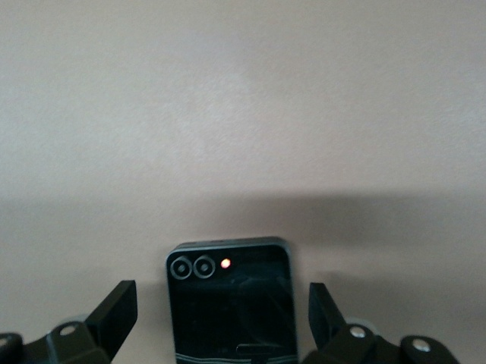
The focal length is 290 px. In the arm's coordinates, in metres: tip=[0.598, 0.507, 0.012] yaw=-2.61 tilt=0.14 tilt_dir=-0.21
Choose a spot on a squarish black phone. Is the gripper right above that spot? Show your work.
Squarish black phone: pixel (231, 299)
Spot straight below the gripper: (226, 287)
Error right in the picture ≈ 0.003 m
Error up in the picture ≈ -0.007 m
Picture right, in the arm's axes = (cos(yaw), sin(yaw)) = (cos(-2.61), sin(-2.61)) = (-0.862, -0.507)
Picture up, in the arm's axes = (-sin(yaw), cos(yaw)) = (0.507, -0.862)
Move = error right × picture right + error up × picture up = 0.003 × (-0.862, -0.507) + (-0.007) × (0.507, -0.862) = (-0.006, 0.005) m
Goal = tip + move = (0.598, 0.507) + (-0.006, 0.005) = (0.592, 0.512) m
Length of the move = √((-0.006)² + 0.005²) = 0.008 m
Lined up (within 0.02 m)? 0.008 < 0.02, so yes
